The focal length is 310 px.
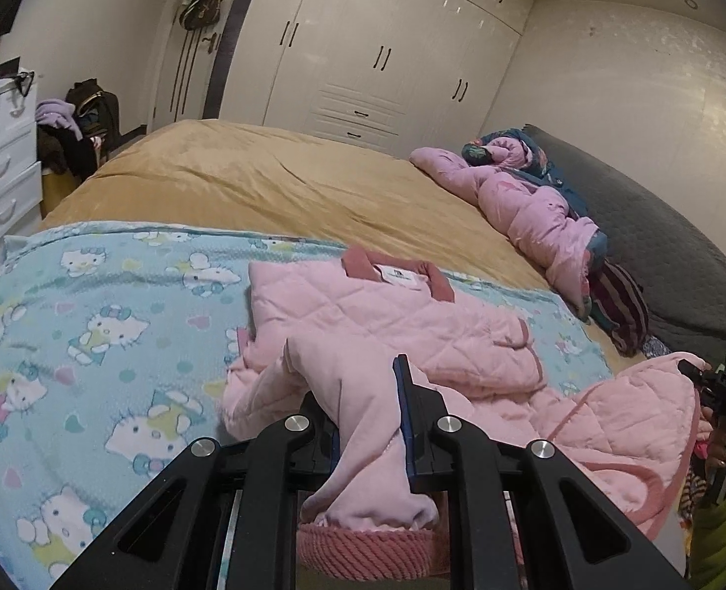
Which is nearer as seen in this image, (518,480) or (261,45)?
(518,480)

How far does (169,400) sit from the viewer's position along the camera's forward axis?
0.929ft

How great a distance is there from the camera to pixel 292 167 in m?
1.02

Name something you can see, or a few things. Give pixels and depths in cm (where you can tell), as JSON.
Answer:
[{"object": "pink quilted jacket", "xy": [397, 318], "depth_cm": 42.2}, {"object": "tan cover", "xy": [253, 179], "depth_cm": 81.3}, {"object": "pale pink sleeve", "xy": [366, 422], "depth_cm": 8.2}, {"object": "blue cat-print blanket", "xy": [99, 323]}, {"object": "grey headboard", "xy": [670, 253]}]

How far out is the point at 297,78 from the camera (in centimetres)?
197.9

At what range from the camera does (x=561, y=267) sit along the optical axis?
868mm

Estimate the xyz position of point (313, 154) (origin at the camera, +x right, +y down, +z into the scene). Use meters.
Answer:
(-0.221, -0.614, 1.231)

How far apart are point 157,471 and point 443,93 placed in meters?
3.04

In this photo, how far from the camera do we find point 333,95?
2142 millimetres

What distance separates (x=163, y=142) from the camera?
0.86 metres

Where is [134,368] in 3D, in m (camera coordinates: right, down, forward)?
(-0.281, 0.090, 0.290)

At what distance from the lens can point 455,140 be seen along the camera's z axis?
2.63 meters

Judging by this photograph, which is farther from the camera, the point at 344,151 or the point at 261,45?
the point at 261,45

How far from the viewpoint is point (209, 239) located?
0.53 metres

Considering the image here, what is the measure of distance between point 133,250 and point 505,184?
139.1 centimetres

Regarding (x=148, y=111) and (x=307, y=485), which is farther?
(x=148, y=111)

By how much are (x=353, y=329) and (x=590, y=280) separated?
3.065ft

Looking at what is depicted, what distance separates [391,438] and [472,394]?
37.5cm
